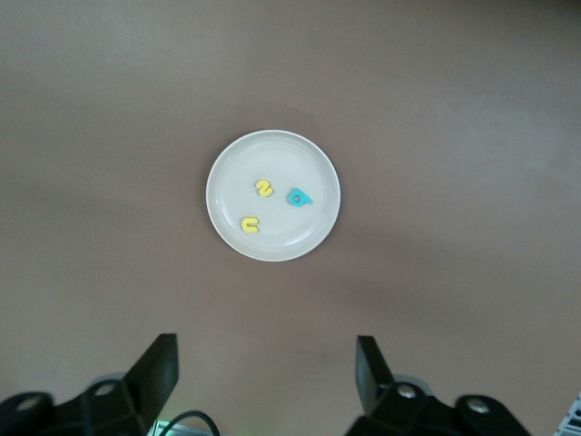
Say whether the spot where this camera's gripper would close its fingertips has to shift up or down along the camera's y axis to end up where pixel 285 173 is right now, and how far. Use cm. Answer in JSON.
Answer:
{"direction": "up", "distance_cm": 13.0}

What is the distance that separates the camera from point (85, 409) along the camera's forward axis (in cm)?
9.9

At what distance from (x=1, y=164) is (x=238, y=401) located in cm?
54.9

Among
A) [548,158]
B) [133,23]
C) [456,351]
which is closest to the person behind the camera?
[133,23]

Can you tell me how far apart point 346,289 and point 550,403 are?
0.464 meters

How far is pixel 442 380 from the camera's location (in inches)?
25.06

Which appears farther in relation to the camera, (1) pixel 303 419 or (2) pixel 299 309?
(1) pixel 303 419

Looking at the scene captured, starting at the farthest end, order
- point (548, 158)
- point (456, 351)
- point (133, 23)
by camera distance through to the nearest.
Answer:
point (456, 351), point (548, 158), point (133, 23)

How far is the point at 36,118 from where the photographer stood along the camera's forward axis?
19.95 inches

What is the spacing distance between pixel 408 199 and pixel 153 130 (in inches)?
15.79

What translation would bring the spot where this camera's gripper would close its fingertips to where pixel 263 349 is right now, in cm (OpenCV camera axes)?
(-4.0, 16.8, 45.0)

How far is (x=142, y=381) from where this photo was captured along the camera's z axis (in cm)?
11.5

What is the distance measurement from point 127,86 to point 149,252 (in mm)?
251

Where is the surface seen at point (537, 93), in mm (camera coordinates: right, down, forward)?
(362, -187, 514)

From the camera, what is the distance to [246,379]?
0.629 meters

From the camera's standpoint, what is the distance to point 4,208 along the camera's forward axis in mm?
540

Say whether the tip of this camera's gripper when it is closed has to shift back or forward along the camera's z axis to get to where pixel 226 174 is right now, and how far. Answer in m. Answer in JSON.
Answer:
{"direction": "forward", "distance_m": 0.365}

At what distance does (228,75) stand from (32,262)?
43.5 cm

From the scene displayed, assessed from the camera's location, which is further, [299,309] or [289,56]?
[299,309]

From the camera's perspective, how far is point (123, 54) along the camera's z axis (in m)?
0.488

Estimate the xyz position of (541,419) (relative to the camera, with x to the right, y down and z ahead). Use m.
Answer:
(0.474, 0.381, 0.665)

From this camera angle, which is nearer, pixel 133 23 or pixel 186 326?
pixel 133 23

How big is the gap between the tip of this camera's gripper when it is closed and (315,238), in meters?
0.386

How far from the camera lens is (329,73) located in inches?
19.70

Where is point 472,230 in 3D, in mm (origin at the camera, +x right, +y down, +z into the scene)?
(291, 18, 567)

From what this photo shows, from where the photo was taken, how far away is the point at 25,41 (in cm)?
48.1

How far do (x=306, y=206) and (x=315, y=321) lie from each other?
0.667 ft
